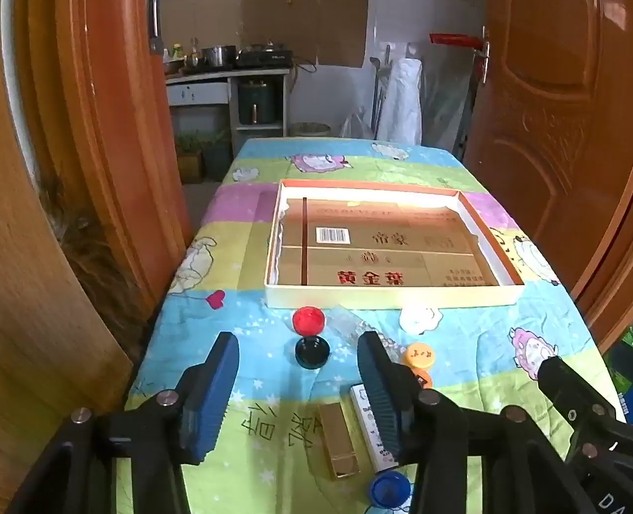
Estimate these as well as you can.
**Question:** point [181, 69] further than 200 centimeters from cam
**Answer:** no

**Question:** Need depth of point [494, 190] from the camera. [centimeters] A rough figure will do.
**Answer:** 95 centimeters

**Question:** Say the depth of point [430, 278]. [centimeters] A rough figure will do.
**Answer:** 34 centimeters

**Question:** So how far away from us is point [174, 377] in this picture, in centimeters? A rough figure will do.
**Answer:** 23 centimeters

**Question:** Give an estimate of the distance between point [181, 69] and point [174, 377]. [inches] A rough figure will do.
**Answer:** 71 inches

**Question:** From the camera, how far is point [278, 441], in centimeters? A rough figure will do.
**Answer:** 20 centimeters

